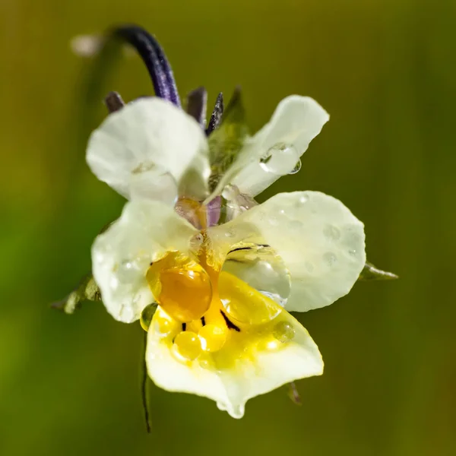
Prompt: Give an estimate of the distance between the dark purple stem at (151, 60) and the white flower petal at (235, 364). A rough figure will do.
Response: 0.02 metres

